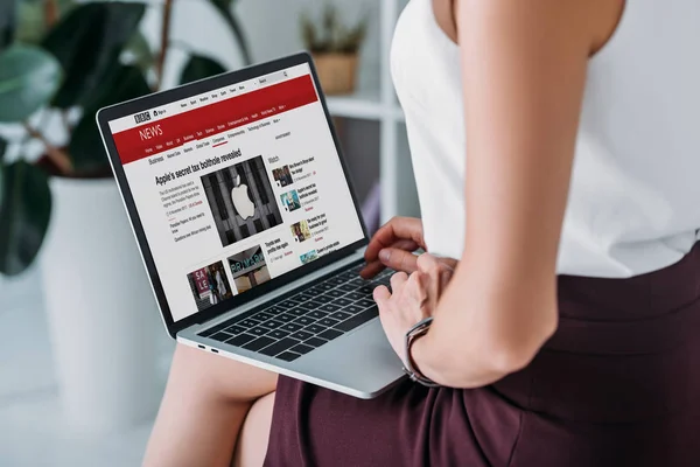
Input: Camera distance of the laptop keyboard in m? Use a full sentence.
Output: In camera coordinates, the laptop keyboard has a depth of 1.25 meters.
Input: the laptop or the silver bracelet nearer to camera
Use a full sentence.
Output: Out of the laptop and the silver bracelet, closest to the camera is the silver bracelet.
